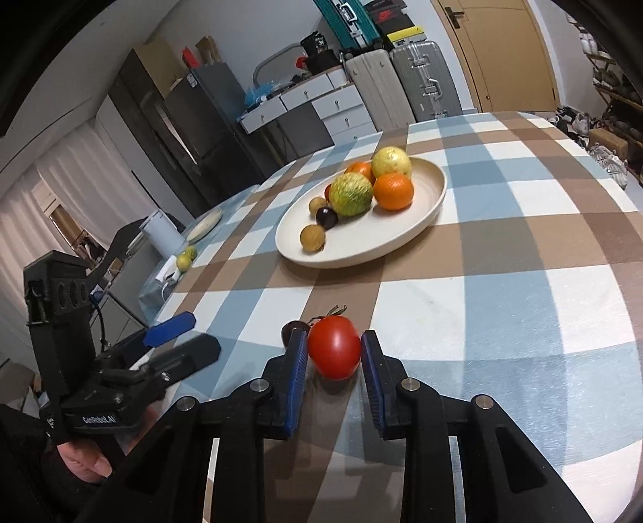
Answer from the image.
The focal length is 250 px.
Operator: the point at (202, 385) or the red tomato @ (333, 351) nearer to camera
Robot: the red tomato @ (333, 351)
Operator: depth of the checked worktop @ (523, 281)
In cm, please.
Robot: 13.4 centimetres
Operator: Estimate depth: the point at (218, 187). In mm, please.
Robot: 2268 millimetres
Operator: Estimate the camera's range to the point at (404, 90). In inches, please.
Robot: 49.7 inches
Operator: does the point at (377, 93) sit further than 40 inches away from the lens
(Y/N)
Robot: Y
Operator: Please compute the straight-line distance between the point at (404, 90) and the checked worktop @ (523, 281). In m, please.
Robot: 1.734 metres
